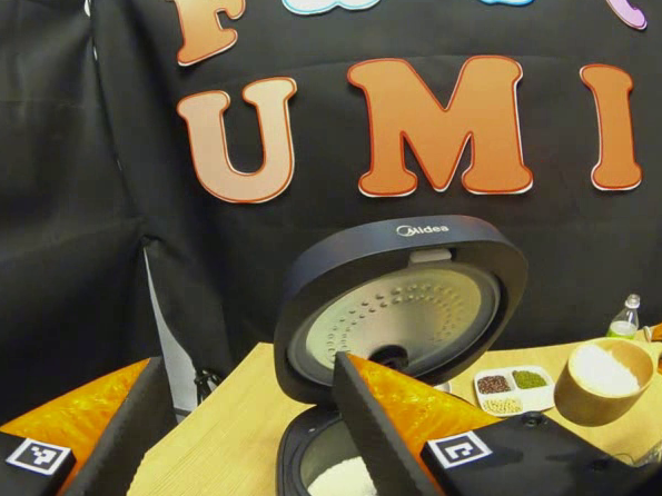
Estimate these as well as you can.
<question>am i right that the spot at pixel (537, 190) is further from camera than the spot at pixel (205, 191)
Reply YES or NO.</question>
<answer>NO</answer>
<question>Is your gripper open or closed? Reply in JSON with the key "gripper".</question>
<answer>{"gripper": "open"}</answer>
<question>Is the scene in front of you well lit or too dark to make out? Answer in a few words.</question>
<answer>Well lit</answer>
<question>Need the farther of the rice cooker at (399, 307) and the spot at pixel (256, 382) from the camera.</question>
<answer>The spot at pixel (256, 382)</answer>
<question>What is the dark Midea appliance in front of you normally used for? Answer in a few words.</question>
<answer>Cooking rice</answer>
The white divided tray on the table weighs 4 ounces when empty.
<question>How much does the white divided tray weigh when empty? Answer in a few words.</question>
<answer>4 ounces</answer>
